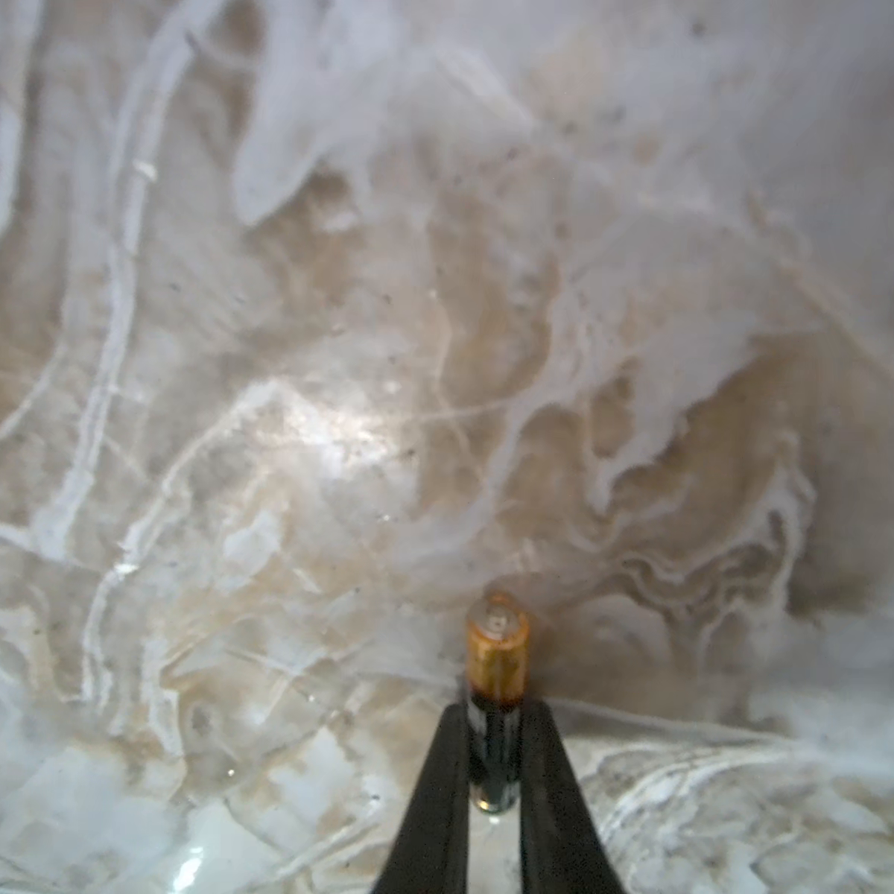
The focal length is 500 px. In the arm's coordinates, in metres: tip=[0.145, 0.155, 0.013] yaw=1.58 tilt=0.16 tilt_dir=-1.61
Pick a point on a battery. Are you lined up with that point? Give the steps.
Battery: pixel (499, 628)
Spot straight below the gripper: (489, 728)
Offset right in the image ≈ 0.002 m
Offset up in the image ≈ 0.024 m
Image right, in the arm's axes = (cos(yaw), sin(yaw)) = (cos(1.58), sin(1.58)) = (-0.009, 1.000)
Image up, in the arm's axes = (-sin(yaw), cos(yaw)) = (-1.000, -0.009)
Move = offset right * image right + offset up * image up = 0.002 * (-0.009, 1.000) + 0.024 * (-1.000, -0.009) = (-0.024, 0.002) m
New position = tip + move = (0.145, 0.155) + (-0.024, 0.002) = (0.121, 0.157) m
Distance to move = sqrt((-0.024)^2 + 0.002^2) = 0.024 m
Lined up (within 0.02 m)? 0.024 >= 0.02, so no
